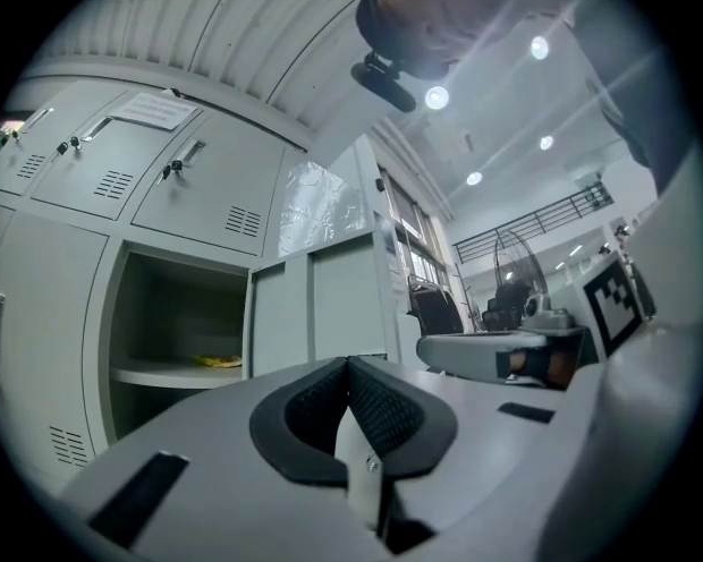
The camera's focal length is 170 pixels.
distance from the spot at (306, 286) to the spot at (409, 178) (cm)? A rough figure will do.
489 cm

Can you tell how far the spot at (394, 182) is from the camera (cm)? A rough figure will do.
393 cm

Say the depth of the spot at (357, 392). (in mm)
94 mm

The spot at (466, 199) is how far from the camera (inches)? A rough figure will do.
189 in

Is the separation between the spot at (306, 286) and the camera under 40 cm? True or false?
true

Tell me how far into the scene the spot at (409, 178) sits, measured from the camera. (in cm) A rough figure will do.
398 cm

